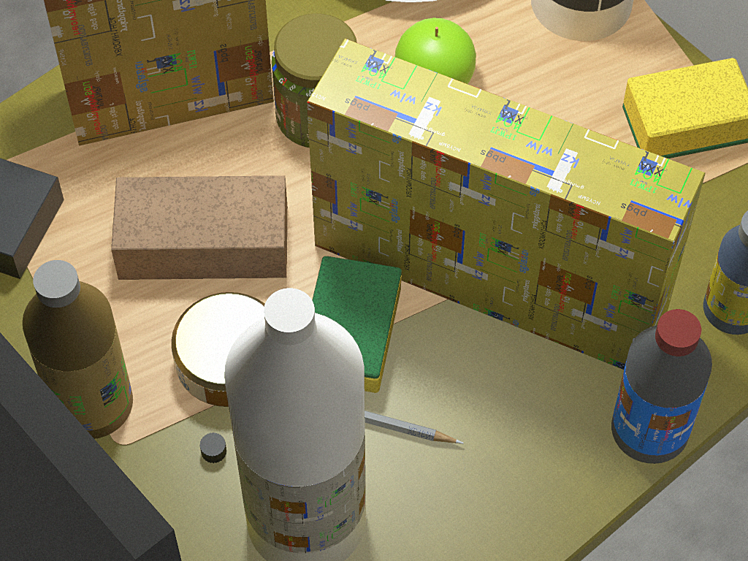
<question>Farther one, the sponge located at <688, 109> or the bottle located at <77, 348>?
A: the sponge
B: the bottle</question>
<answer>A</answer>
<question>Tell me how far it is between the box located at <496, 202> and the sponge located at <688, 109>.
A: 0.3 meters
B: 1.3 meters
C: 0.1 meters
D: 0.6 meters</question>
<answer>A</answer>
<question>Find the distance between point <196, 75> and the camera.
A: 3.2 meters
B: 1.5 meters
C: 6.9 meters
D: 15.0 meters</question>
<answer>B</answer>
<question>What's the depth of the box located at <496, 202> in this frame?
A: 1.3 meters
B: 2.7 meters</question>
<answer>A</answer>
